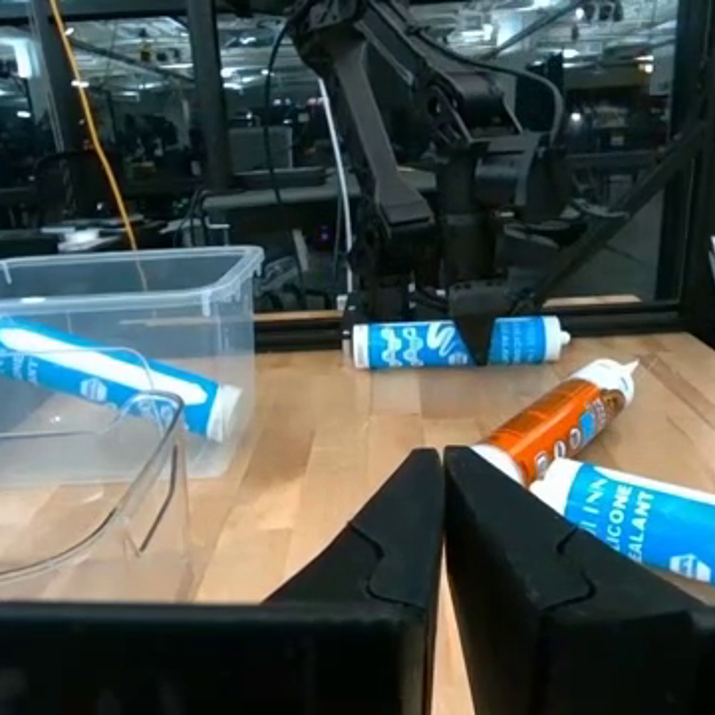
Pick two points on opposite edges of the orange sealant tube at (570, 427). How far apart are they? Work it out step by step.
Physical span ≈ 4.9 cm
Edge pixels: (545, 393), (584, 446)
Apparent span = √((584 − 545)² + (446 − 393)²) = 66 px
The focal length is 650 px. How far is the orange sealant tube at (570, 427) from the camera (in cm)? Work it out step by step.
Distance = focal length × physical span / apparent span = 650 × 4.9 / 66 = 48.3 cm
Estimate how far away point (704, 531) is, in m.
0.349
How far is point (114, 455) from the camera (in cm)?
50.9
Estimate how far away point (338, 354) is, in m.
0.777
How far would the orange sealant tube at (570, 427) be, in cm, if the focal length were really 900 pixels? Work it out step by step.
Distance = focal length × physical span / apparent span = 900 × 4.9 / 66 = 66.8 cm
